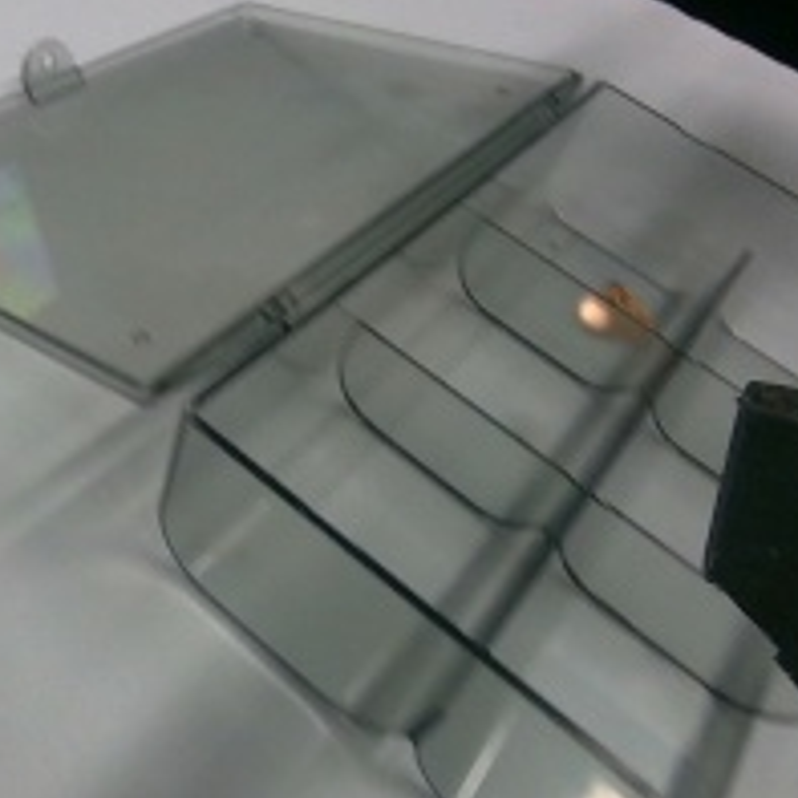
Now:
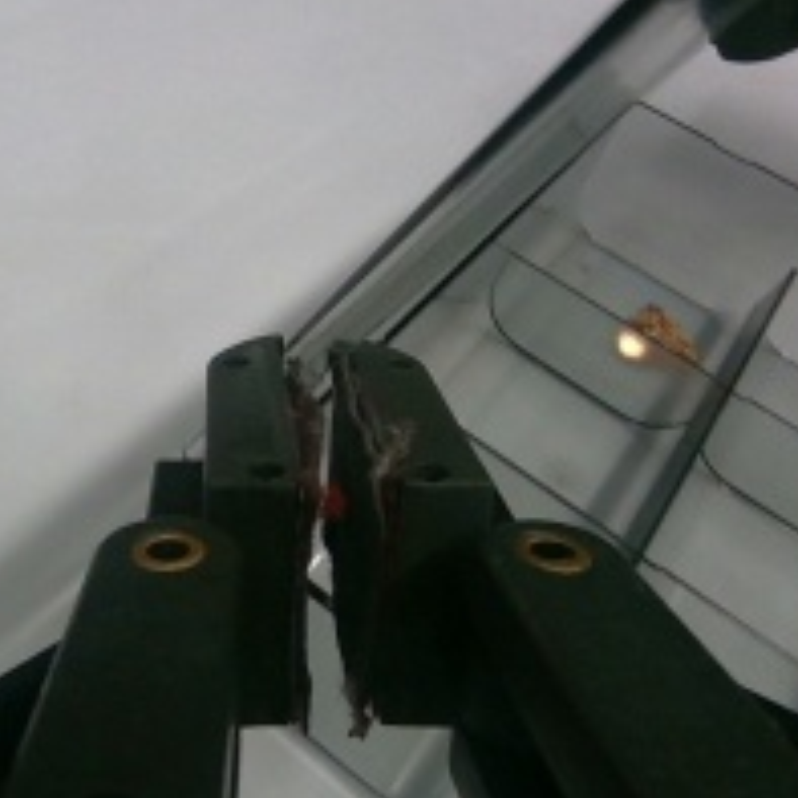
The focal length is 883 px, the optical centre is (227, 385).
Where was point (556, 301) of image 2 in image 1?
[523, 269]
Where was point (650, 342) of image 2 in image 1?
[613, 310]
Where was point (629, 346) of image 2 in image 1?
[592, 315]
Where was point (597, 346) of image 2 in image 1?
[560, 314]
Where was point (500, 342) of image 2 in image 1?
[466, 305]
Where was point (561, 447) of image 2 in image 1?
[521, 404]
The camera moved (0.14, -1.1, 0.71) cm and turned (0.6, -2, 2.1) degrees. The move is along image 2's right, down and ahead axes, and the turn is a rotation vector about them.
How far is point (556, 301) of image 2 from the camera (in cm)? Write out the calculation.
In image 1: (523, 269)
Lens distortion: small
Without the rotation = (523, 269) rotated by (-0.6, 2, -2.1) degrees = (553, 266)
Parallax in y = 266 - 301 = -35 px
Pixels from centre = 266 - 385 = -119 px
Depth = (focal length × move down - pixels from centre × move ahead) / parallax = (883 × (-1.1) - (-119) × 0.71) / (-35) = (-971.3 - (-84.49)) / (-35) = -886.81 / (-35) = 25.3 cm
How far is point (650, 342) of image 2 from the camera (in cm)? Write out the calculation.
In image 1: (613, 310)
Lens distortion: small
Without the rotation = (613, 310) rotated by (-0.6, 2, -2.1) degrees = (647, 303)
Parallax in y = 303 - 342 = -39 px
Pixels from centre = 303 - 385 = -82 px
Depth = (focal length × move down - pixels from centre × move ahead) / parallax = (883 × (-1.1) - (-82) × 0.71) / (-39) = (-971.3 - (-58.22)) / (-39) = -913.08 / (-39) = 23.4 cm
